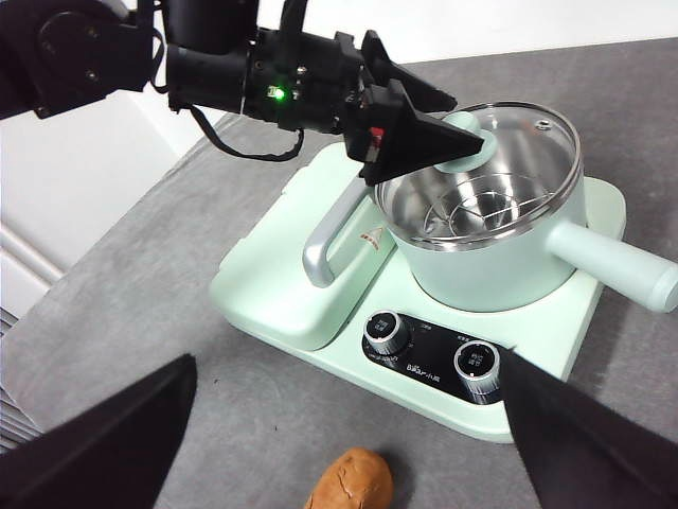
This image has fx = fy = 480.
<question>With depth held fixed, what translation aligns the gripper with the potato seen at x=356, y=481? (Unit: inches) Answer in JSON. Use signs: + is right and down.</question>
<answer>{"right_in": 0, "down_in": 8}</answer>
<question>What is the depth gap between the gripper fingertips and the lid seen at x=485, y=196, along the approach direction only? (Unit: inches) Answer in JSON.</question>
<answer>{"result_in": 10}</answer>
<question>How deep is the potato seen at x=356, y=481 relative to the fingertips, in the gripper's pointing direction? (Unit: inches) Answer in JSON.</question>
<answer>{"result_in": 6}</answer>
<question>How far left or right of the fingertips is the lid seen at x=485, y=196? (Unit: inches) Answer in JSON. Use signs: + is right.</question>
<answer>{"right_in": 4}</answer>
